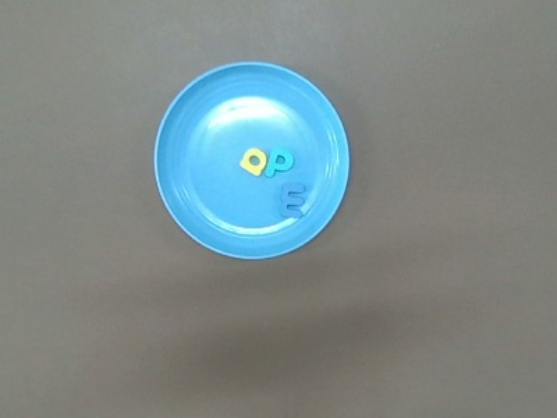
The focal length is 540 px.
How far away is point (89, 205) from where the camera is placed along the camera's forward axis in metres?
0.58

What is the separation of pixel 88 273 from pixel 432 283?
38.1cm

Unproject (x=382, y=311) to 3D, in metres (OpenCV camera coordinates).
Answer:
(0.116, 0.115, 0.600)

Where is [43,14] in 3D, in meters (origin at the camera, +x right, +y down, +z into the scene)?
(-0.236, -0.194, 0.554)

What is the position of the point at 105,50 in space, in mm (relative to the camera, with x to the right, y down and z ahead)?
(-176, -159, 560)

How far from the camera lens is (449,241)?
59.0cm

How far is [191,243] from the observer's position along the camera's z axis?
23.11 inches

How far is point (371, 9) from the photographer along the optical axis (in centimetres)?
55.7

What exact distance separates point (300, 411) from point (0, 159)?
1.422 ft

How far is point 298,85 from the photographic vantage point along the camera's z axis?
54.7 cm

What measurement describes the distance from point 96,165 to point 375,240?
0.31 meters

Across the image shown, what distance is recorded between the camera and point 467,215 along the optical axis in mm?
586

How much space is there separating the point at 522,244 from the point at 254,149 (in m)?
0.31

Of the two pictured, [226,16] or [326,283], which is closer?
[226,16]

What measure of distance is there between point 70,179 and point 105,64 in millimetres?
124

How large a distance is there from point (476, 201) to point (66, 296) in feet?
1.52

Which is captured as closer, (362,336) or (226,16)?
(226,16)

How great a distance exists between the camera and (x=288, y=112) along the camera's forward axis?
1.847ft

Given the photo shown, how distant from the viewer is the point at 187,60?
1.844 ft

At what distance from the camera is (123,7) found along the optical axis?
555 millimetres
